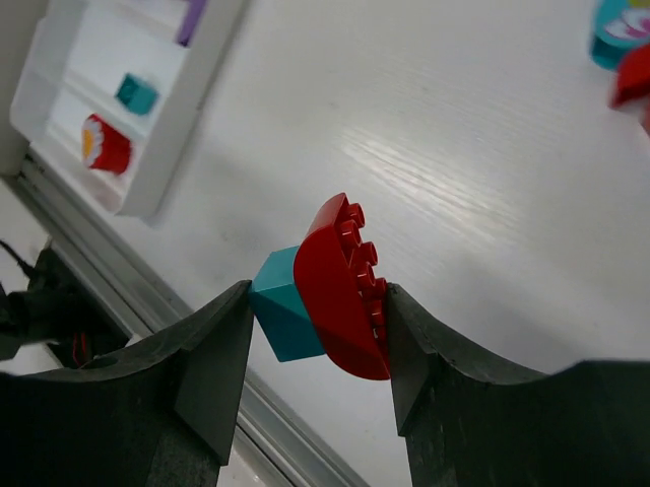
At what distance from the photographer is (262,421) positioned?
0.36 meters

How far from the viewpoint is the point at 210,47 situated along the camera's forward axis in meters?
0.38

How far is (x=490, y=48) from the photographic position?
278 millimetres

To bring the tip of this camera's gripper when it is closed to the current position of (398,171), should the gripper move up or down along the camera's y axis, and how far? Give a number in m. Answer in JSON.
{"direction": "up", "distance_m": 0.072}

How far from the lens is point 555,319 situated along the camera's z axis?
0.25 meters

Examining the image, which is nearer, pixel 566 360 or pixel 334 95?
pixel 566 360

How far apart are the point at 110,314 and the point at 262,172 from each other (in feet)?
0.85

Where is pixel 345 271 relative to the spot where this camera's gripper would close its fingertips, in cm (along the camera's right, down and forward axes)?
(1.0, -0.9, -2.3)

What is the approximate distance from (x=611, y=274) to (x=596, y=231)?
0.03 meters

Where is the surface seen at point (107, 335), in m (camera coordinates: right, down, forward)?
(-0.263, 0.110, 0.458)

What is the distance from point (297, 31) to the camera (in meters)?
0.35

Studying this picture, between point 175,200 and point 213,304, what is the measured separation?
1.099 feet

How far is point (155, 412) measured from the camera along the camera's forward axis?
7.0 centimetres

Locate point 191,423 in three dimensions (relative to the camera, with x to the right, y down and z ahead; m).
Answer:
(-0.031, 0.040, 0.085)

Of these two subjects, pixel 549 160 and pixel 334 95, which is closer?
pixel 549 160

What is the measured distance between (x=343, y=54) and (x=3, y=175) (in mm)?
583

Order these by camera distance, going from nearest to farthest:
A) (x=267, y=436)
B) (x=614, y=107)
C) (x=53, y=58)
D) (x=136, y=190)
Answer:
(x=614, y=107), (x=267, y=436), (x=136, y=190), (x=53, y=58)

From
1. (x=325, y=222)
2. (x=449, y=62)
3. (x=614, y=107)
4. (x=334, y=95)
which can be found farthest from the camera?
(x=334, y=95)

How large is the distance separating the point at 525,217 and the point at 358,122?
14.8 centimetres

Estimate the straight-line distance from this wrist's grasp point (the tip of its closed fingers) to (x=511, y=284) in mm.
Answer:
171

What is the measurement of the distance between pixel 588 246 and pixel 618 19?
0.421 feet

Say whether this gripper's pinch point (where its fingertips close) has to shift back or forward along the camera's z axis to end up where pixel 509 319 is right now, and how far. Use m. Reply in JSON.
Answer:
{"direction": "forward", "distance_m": 0.116}

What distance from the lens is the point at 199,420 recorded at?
3.57 inches

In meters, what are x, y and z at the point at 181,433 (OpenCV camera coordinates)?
(-0.031, 0.040, 0.081)

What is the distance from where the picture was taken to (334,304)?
132mm

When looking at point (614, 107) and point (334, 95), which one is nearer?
point (614, 107)

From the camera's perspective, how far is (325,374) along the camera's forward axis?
0.33 meters
